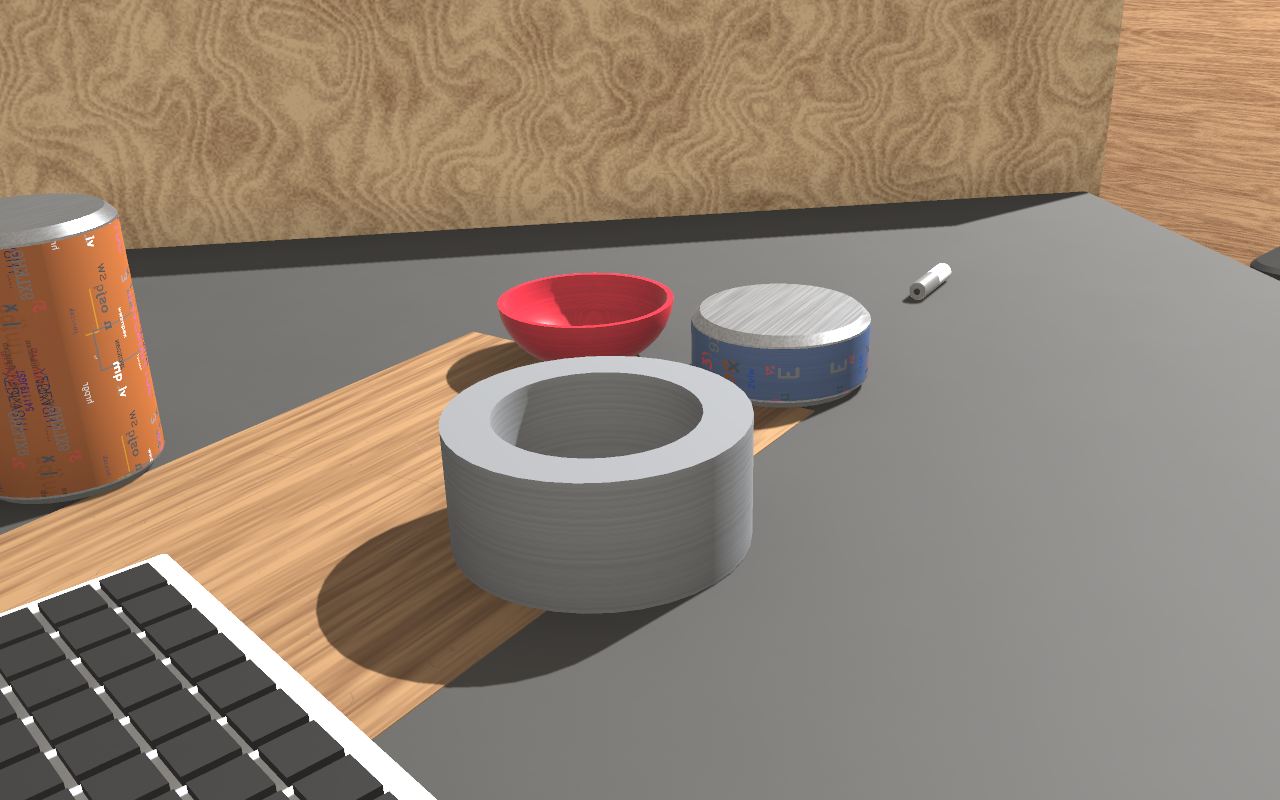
Looking from the camera, how much further away is the bowl at [585, 309] than the spot at [595, 676]?
A) 10.9 inches B) 37.4 inches C) 69.4 inches D) 20.2 inches
=> A
What is the depth value of the can at [783, 342]?
A) 29.6 inches B) 20.6 inches
=> B
What's the distance to the spot at [59, 629] from the camera position?
A) 9.7 inches B) 20.2 inches C) 14.0 inches D) 6.7 inches
=> C
What distance is the spot at [1086, 785] from the camera at?
A) 12.1 inches B) 5.9 inches C) 4.1 inches D) 8.4 inches
=> A
